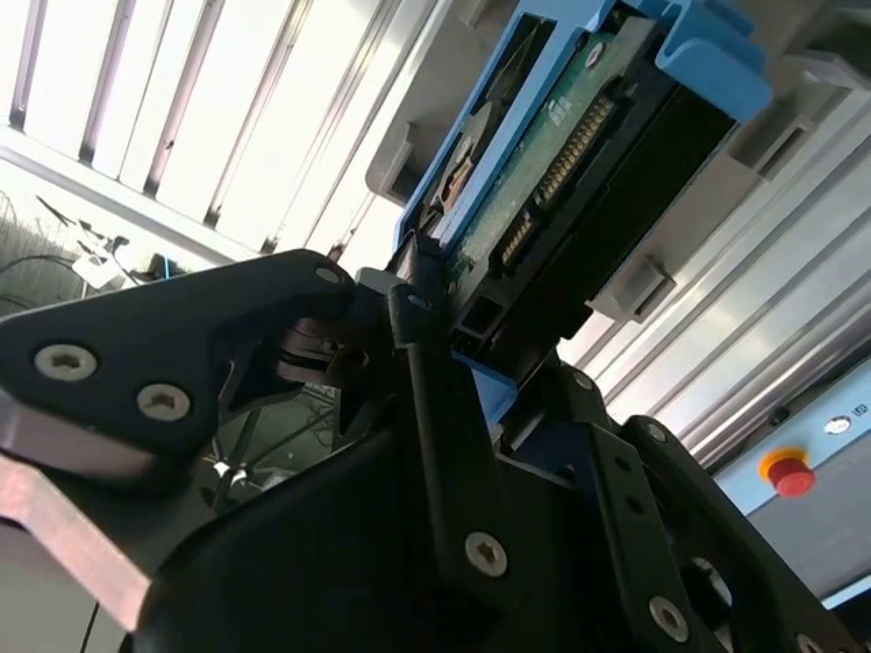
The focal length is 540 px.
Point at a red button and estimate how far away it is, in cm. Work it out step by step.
Location: (791, 476)
Endpoints: (783, 460), (801, 495)
Size in pixels = √((801 − 783)² + (495 − 460)²) = 39 px
Physical size ≈ 2.9 cm
Distance = focal length × physical size / size in pixels = 540 × 2.9 / 39 = 40.2 cm
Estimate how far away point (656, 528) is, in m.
0.085
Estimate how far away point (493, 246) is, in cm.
11.7
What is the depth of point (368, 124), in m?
0.319
